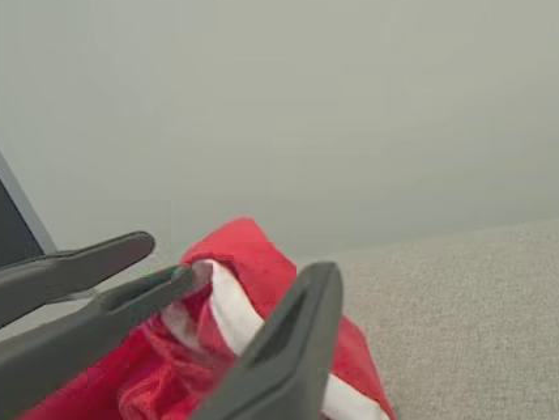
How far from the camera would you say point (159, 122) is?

It's 85.8 centimeters away.

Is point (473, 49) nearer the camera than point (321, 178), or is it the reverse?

That's point (473, 49).

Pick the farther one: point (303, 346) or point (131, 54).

Point (131, 54) lies farther out.

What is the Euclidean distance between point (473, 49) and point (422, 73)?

Just about 6.4 centimeters.

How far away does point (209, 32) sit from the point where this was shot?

Somewhere near 77.8 centimeters.

